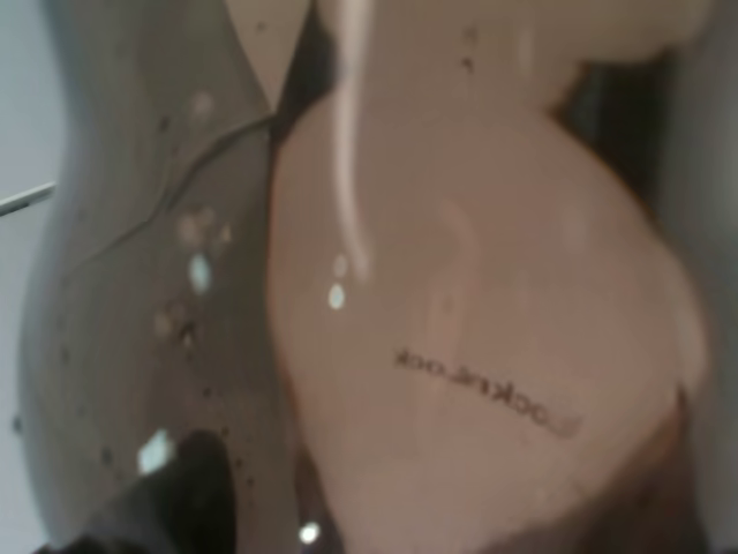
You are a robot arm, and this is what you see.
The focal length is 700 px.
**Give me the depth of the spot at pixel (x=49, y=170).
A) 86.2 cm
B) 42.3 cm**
B

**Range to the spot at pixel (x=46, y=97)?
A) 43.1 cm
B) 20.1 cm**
A

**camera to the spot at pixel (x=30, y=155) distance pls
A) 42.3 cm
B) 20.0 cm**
A

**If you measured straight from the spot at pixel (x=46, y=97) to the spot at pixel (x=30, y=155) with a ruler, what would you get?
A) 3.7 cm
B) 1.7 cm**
A

